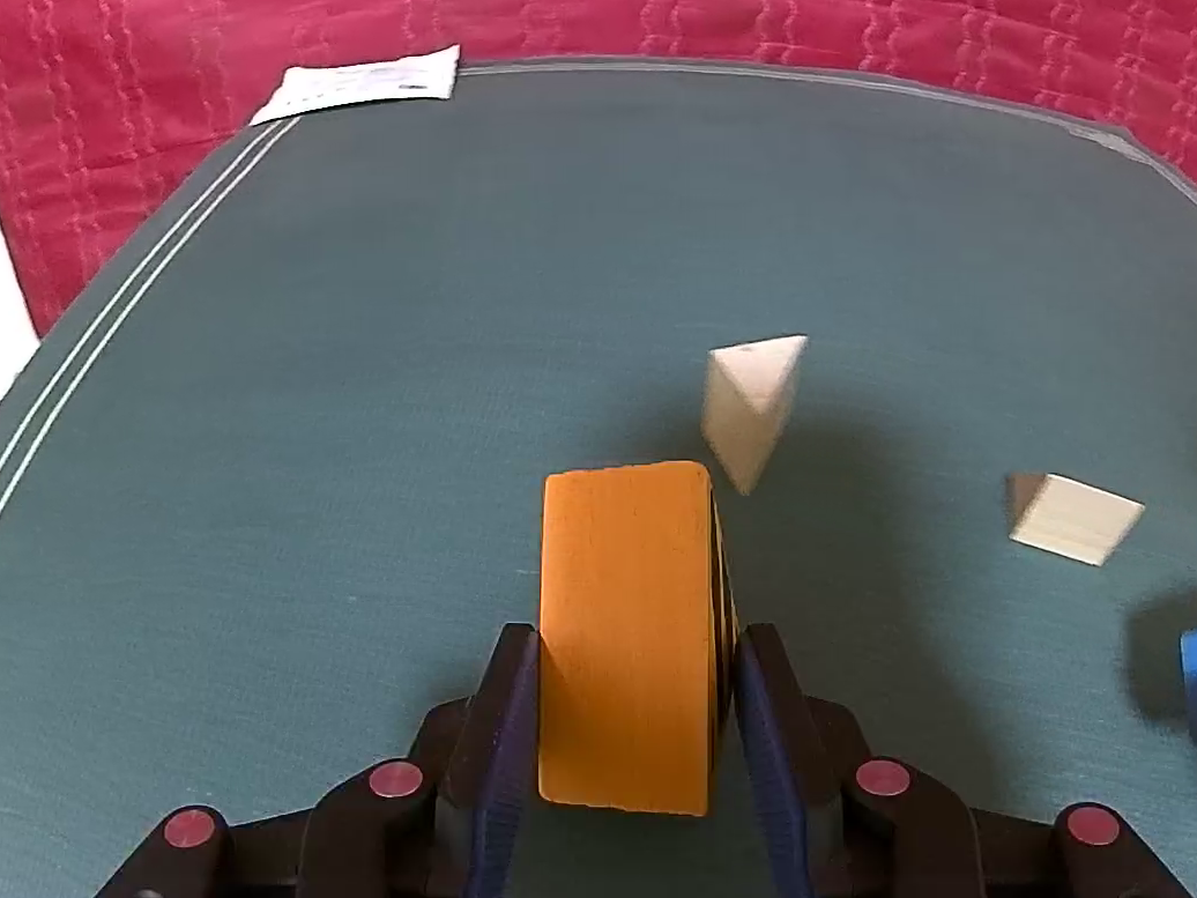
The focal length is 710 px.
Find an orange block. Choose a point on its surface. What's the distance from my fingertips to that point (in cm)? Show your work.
Where the fingertips would meet: pixel (645, 643), depth ≈ 13.1 cm
Orange block: pixel (638, 623), depth ≈ 11.3 cm
Forward = object depth − fingertip depth = 11.3 − 13.1 = -1.8 cm
Right of the fingertips ≈ -0.1 cm
Down from the fingertips ≈ -0.8 cm
Total distance = √(forward² + right² + down²) = √((-1.8)² + (-0.1)² + (-0.8)²) = 2.0 cm
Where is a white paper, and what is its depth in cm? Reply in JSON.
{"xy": [425, 75], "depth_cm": 44.8}
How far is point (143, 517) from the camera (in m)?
0.170
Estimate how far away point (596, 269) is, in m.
0.267
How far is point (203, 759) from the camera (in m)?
0.124
